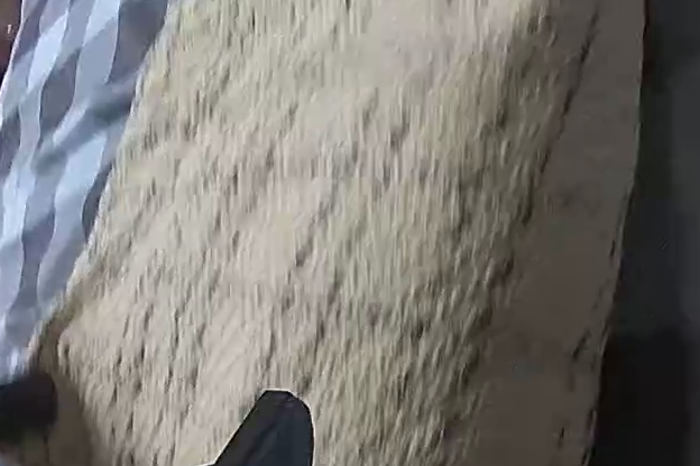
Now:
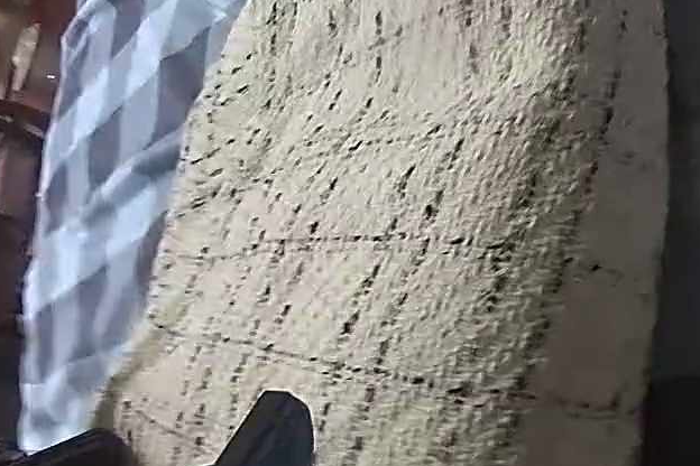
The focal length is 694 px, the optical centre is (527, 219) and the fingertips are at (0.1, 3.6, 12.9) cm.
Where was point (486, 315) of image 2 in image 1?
[448, 249]
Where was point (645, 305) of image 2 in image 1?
[611, 252]
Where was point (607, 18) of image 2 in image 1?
out of view
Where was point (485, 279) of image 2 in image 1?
[449, 212]
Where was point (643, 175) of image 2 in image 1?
[616, 118]
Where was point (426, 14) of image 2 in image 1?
out of view
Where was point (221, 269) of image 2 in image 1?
[170, 205]
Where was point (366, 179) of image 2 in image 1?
[327, 110]
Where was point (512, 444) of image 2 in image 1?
[468, 389]
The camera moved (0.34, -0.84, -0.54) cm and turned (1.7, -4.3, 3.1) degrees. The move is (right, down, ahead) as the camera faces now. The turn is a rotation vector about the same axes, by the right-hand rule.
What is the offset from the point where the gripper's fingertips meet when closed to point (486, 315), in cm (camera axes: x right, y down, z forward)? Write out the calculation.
Same point in image 1: (448, 249)
Lens distortion: small
Corrected for the turn = (448, 249) rotated by (-1.7, 4.3, -3.1) degrees = (503, 272)
Disparity in y = 272 - 315 = -43 px
Pixels from centre = 272 - 219 = 53 px
Depth = (focal length · move down - pixels from centre · move ahead) / disparity = (694 · (-0.84) - 53 · (-0.54)) / (-43) = (-582.96 - (-28.62)) / (-43) = -554.34 / (-43) = 12.9 cm
Right of the camera = (x - centre x) · depth / focal length = (486 - 527) · 12.9 / 694 = -0.8 cm
Down from the camera = (y - centre y) · depth / focal length = (315 - 219) · 12.9 / 694 = 1.8 cm
From the fingertips = (right, down, depth) - fingertips = (-0.8, 1.8, 12.9) - (0.1, 3.6, 12.9) = (-0.9, -1.8, 0.0) cm
Would closing now pinch that exact spot? maybe
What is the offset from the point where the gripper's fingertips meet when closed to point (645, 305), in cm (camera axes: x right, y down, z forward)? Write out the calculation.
Same point in image 1: (611, 252)
Lens distortion: small
Corrected for the turn = (611, 252) rotated by (-1.7, 4.3, -3.1) degrees = (667, 267)
Disparity in y = 267 - 305 = -38 px
Pixels from centre = 267 - 219 = 48 px
Depth = (focal length · move down - pixels from centre · move ahead) / disparity = (694 · (-0.84) - 48 · (-0.54)) / (-38) = (-582.96 - (-25.92)) / (-38) = -557.04 / (-38) = 14.7 cm
Right of the camera = (x - centre x) · depth / focal length = (645 - 527) · 14.7 / 694 = 2.5 cm
Down from the camera = (y - centre y) · depth / focal length = (305 - 219) · 14.7 / 694 = 1.8 cm
From the fingertips = (right, down, depth) - fingertips = (2.5, 1.8, 14.7) - (0.1, 3.6, 12.9) = (2.4, -1.8, 1.8) cm
Would closing now pinch that exact spot? no
